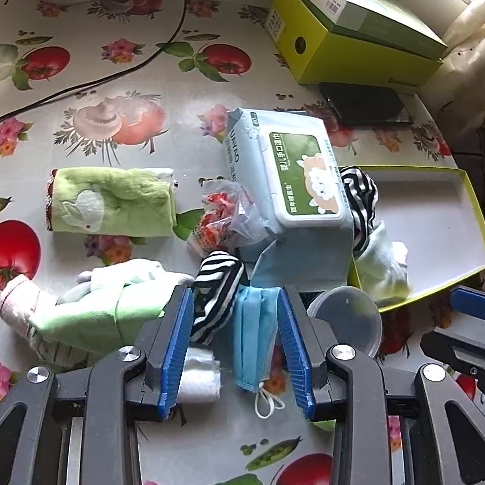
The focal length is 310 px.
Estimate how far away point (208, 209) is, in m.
0.272
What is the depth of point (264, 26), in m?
0.441
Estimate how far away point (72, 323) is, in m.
0.171
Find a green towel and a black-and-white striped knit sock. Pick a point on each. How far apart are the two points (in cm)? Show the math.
Green towel: at (88, 199), depth ≈ 23.3 cm
Black-and-white striped knit sock: at (221, 272), depth ≈ 22.1 cm
Offset across the image ≈ 12.3 cm
Depth offset = 23.3 - 22.1 = 1.2 cm
Total distance = sqrt(offset across the image^2 + depth offset^2) = sqrt(12.3^2 + 1.2^2) = 12.4 cm
